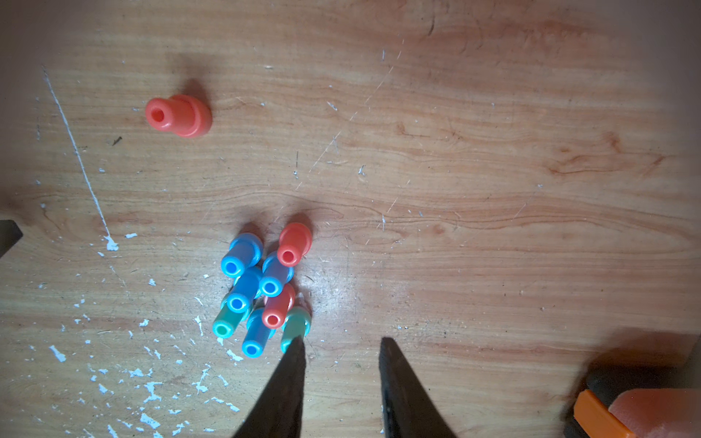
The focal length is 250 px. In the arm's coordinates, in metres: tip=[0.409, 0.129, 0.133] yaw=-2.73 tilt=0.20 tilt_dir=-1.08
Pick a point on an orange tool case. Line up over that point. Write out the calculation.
Orange tool case: at (600, 418)
Where the gripper would land: (347, 238)
Error right in the image ≈ 0.230 m
Error up in the image ≈ -0.148 m
Image right, in the arm's axes = (cos(yaw), sin(yaw)) = (cos(-2.73), sin(-2.73)) = (-0.916, -0.400)
Image up, in the arm's axes = (-sin(yaw), cos(yaw)) = (0.400, -0.916)
Move = error right × image right + error up × image up = 0.230 × (-0.916, -0.400) + (-0.148) × (0.400, -0.916) = (-0.270, 0.044) m
Target = tip + move = (0.409, 0.129) + (-0.270, 0.044) = (0.139, 0.173) m
Distance to move = √((-0.270)² + 0.044²) = 0.274 m
Lined up before moving (within 0.02 m)? 0.274 ≥ 0.02, so no
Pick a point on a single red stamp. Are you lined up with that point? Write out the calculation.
Single red stamp: at (178, 114)
Where the gripper would land: (347, 238)
Error right in the image ≈ -0.104 m
Error up in the image ≈ 0.088 m
Image right, in the arm's axes = (cos(yaw), sin(yaw)) = (cos(-2.73), sin(-2.73)) = (-0.916, -0.400)
Image up, in the arm's axes = (-sin(yaw), cos(yaw)) = (0.400, -0.916)
Move = error right × image right + error up × image up = -0.104 × (-0.916, -0.400) + 0.088 × (0.400, -0.916) = (0.130, -0.039) m
Target = tip + move = (0.409, 0.129) + (0.130, -0.039) = (0.539, 0.090) m
Distance to move = √(0.130² + (-0.039)²) = 0.136 m
Lined up (within 0.02 m)? 0.136 ≥ 0.02, so no
